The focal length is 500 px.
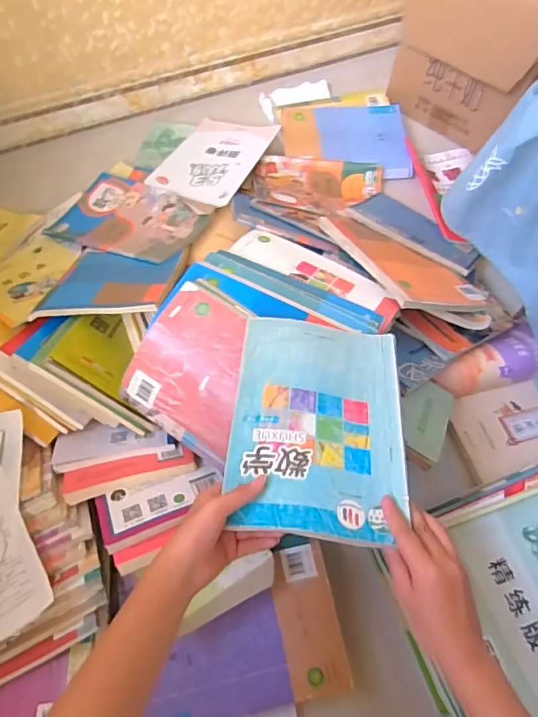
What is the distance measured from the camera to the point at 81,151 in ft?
3.60

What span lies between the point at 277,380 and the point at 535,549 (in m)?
0.36

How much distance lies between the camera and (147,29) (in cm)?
101.1

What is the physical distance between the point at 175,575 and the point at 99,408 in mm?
330

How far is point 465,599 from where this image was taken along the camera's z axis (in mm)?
422

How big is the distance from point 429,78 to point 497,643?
1.04m

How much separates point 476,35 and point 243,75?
1.653 ft

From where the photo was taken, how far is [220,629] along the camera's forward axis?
605 mm

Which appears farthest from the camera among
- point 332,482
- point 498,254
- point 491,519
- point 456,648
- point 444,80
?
point 444,80

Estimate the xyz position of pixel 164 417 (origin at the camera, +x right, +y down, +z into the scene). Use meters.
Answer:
(-0.133, 0.076, 0.639)

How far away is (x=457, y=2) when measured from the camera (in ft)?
3.02

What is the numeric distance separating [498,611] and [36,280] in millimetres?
811

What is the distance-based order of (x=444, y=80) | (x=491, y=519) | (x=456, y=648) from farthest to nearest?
(x=444, y=80) > (x=491, y=519) > (x=456, y=648)

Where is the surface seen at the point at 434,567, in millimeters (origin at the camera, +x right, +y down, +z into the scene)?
(140, 177, 425)

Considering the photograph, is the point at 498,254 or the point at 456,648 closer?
the point at 456,648

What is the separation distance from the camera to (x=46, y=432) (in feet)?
2.19

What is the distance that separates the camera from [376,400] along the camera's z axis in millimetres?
562

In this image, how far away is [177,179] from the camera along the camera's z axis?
977 mm

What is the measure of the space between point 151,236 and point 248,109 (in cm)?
47.9

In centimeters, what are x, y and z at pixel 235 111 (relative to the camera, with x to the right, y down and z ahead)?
(-7.7, -56.5, 114.8)

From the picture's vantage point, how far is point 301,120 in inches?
42.04

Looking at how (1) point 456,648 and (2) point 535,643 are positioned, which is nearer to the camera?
(1) point 456,648
